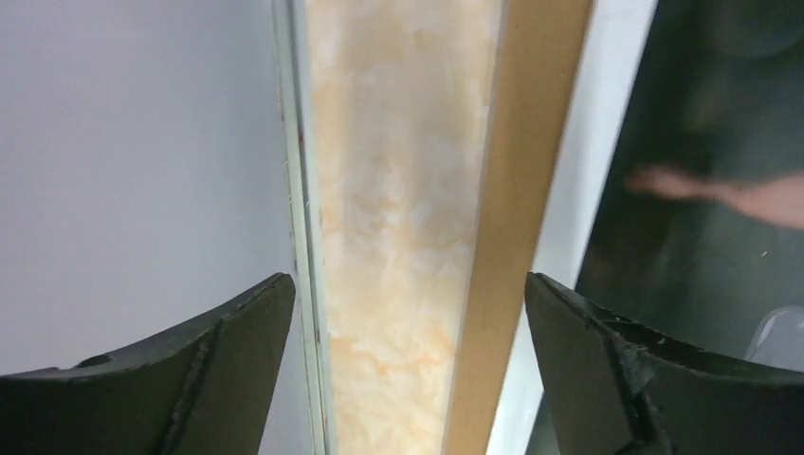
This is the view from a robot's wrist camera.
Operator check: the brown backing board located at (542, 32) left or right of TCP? right
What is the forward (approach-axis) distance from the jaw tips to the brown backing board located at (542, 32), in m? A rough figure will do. 0.06
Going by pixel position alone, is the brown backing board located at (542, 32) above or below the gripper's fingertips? above
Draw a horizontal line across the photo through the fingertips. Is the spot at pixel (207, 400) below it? yes
